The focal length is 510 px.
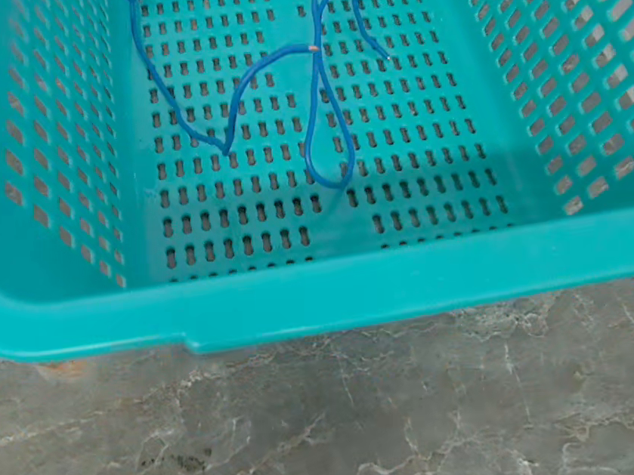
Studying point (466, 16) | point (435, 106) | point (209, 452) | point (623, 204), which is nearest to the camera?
point (209, 452)

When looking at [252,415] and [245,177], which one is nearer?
[252,415]

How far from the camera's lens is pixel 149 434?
196 millimetres

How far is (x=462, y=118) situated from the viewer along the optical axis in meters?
0.280

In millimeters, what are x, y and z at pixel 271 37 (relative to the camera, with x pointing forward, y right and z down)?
(293, -28, -106)

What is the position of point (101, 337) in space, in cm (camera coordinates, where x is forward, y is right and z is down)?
(10.8, -4.8, 2.1)

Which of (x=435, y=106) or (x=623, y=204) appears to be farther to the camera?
(x=435, y=106)

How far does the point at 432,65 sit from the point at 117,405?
23.2cm

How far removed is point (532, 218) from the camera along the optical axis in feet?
0.836

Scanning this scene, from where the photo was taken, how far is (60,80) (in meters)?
0.191

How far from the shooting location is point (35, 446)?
0.619 feet

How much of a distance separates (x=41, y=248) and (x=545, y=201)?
0.218 m

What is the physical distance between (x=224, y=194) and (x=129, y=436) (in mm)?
111

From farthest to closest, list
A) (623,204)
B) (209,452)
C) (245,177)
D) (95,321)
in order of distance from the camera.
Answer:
1. (245,177)
2. (623,204)
3. (209,452)
4. (95,321)

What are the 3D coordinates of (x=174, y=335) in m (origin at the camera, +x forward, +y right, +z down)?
(0.110, -0.032, 0.021)

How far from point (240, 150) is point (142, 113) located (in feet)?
0.183

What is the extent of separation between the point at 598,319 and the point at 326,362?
0.408 ft

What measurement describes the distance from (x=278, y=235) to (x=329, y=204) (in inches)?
1.17

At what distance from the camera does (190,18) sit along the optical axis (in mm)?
294

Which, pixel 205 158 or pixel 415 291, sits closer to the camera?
pixel 415 291

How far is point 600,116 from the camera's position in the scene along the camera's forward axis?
0.755 ft

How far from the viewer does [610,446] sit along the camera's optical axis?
21.7cm

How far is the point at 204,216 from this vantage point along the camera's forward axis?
24.1cm
